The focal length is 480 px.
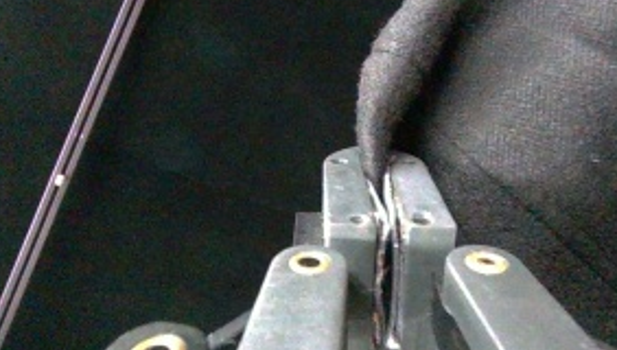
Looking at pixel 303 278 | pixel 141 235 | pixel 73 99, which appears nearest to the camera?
pixel 303 278

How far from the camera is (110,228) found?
1.177m

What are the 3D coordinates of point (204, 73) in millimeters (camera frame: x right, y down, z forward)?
(-254, -250, 1170)

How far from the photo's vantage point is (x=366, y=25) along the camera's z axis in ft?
4.229

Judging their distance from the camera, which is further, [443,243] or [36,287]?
[36,287]

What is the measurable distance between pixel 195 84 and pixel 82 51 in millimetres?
256

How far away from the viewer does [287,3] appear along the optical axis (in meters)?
1.203

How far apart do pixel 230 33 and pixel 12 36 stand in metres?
0.464

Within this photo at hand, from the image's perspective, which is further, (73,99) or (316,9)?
(316,9)

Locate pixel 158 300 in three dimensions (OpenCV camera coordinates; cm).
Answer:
(-38.8, 32.6, 126.2)

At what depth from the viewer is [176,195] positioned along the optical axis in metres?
1.215

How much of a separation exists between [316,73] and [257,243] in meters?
0.492

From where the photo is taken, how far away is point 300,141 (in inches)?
51.12

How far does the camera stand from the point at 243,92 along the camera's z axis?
1216 millimetres

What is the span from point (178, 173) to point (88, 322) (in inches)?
16.93

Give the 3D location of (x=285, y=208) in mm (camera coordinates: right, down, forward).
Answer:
(-62, 93, 1327)

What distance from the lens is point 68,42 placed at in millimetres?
1041

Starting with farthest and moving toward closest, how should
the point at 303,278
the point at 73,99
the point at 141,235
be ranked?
the point at 141,235, the point at 73,99, the point at 303,278

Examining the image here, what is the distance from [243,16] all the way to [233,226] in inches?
21.41

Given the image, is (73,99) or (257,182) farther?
(257,182)

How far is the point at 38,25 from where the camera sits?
3.333 feet

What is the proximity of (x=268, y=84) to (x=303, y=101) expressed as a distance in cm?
10.7

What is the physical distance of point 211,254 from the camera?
4.210 feet
